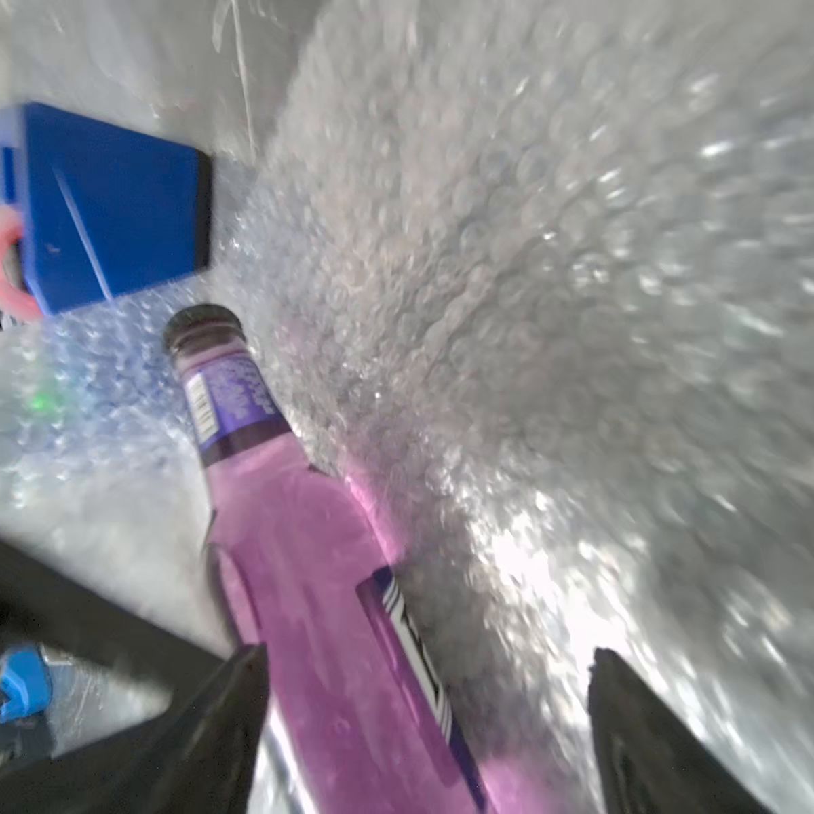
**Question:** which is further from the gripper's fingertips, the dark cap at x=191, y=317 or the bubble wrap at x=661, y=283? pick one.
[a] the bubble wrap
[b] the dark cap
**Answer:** b

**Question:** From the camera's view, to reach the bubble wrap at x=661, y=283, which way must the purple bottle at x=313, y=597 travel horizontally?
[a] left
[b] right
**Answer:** b

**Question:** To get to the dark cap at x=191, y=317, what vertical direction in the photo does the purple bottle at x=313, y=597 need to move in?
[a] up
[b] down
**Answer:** a

